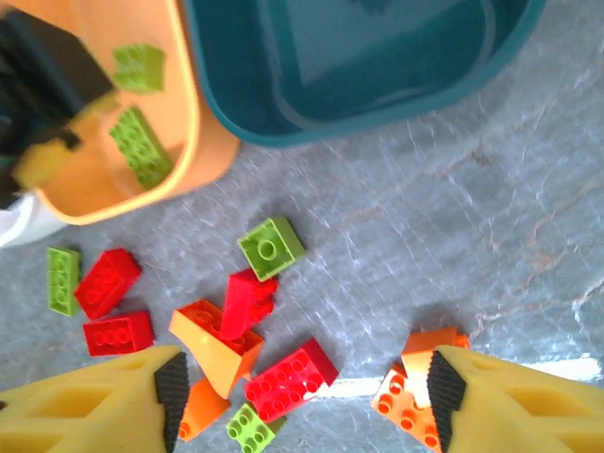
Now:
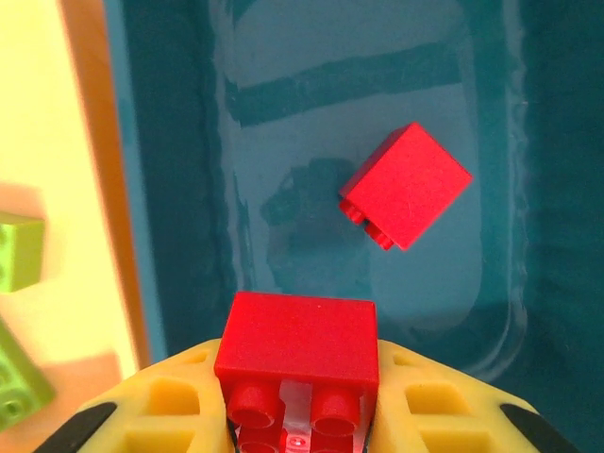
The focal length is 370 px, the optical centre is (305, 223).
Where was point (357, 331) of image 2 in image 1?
moved
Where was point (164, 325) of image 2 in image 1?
[194, 21]
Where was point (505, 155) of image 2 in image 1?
out of view
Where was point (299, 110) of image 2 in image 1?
out of view
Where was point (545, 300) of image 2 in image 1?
out of view
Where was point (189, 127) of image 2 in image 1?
out of view
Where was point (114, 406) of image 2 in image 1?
on the gripper
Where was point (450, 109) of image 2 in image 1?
out of view
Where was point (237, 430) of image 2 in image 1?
on the gripper
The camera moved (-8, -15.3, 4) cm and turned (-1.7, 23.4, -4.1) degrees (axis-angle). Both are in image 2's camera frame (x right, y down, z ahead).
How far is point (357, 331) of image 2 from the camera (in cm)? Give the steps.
Same point in image 1: it moved, so can't triangulate
Depth ≈ 7.2 cm
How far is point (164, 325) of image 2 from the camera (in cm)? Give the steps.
Same point in image 1: (194, 21)
Lens distortion: small
Without the rotation = (194, 21) rotated by (1.7, -23.4, 4.1) degrees = (10, -61)
Parallax in y = -61 - 325 = -386 px
Pixels from centre = -61 - 223 = -284 px
Depth = (focal length · move down - pixels from centre · move ahead) / parallax = (370 · (-15.3) - (-284) · 4) / (-386) = (-5661 - (-1136)) / (-386) = -4525 / (-386) = 11.7 cm
